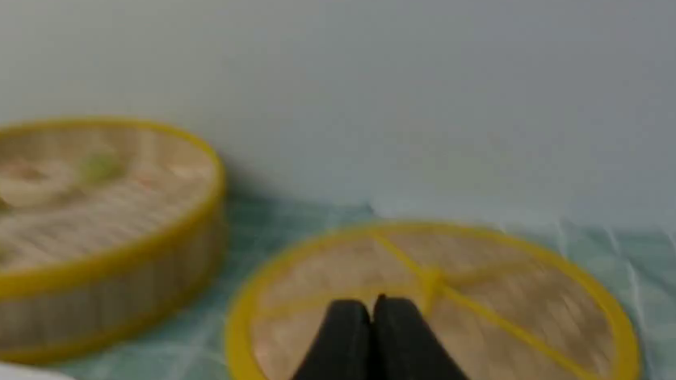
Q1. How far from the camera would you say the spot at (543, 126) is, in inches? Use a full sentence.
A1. From where the picture was taken, the spot at (543, 126) is about 22.8 inches away.

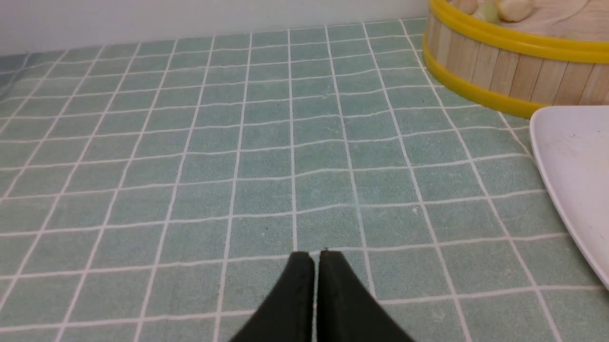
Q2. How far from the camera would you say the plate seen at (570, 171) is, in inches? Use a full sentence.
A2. From where the picture was taken, the plate seen at (570, 171) is about 12.5 inches away.

